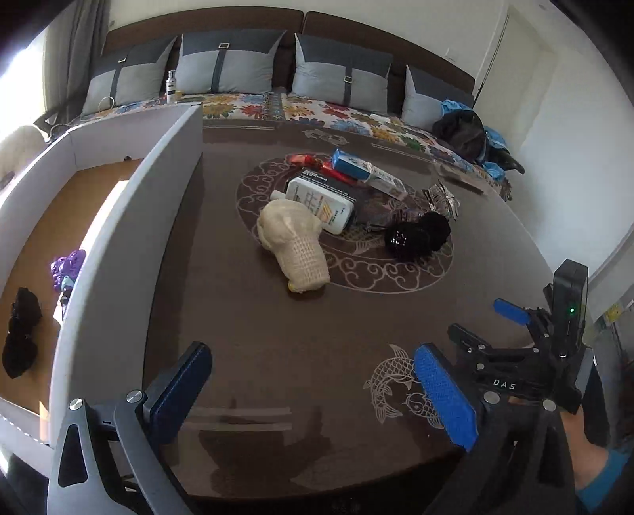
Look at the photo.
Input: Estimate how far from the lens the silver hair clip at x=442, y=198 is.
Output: It's about 38.4 cm away.
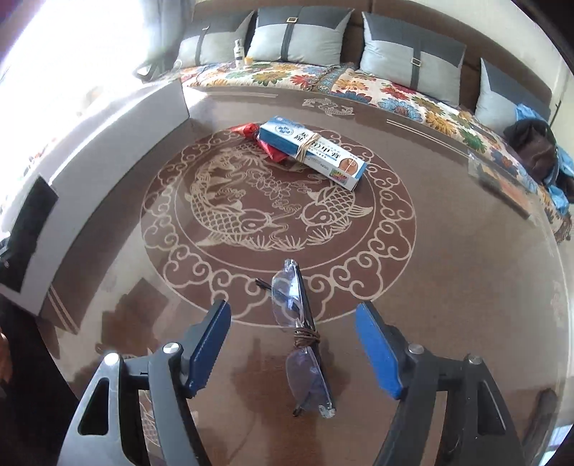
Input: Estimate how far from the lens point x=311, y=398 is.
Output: It's about 13.2 cm away.
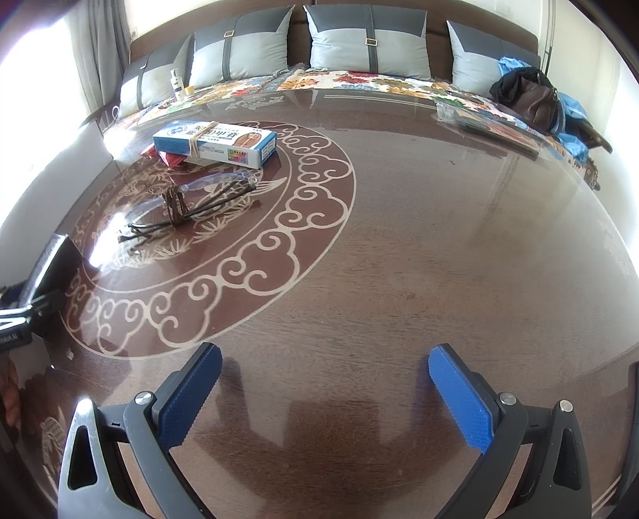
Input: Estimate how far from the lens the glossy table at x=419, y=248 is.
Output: It's about 15.1 cm away.
